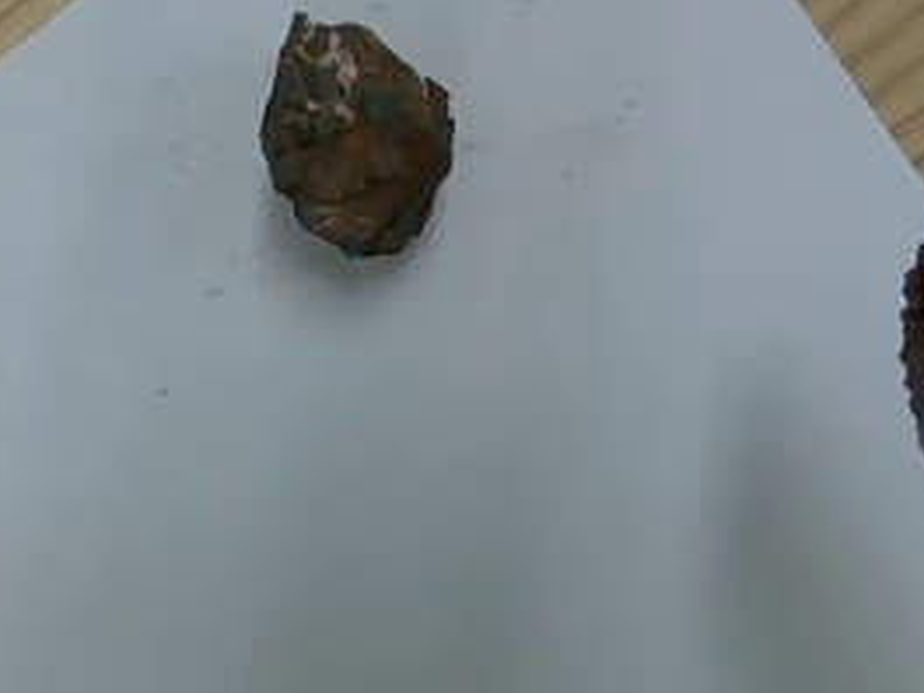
Please work out how wide the brown mineral at 358,138 is.
Answer: 21 millimeters or so.
How far do you reckon the brown mineral at 358,138 is from the white paper sheet at 295,663?
Answer: Around 67 millimeters.
How far away from the viewer does the brown mineral at 358,138 sit?
Answer: 141 millimeters, roughly.
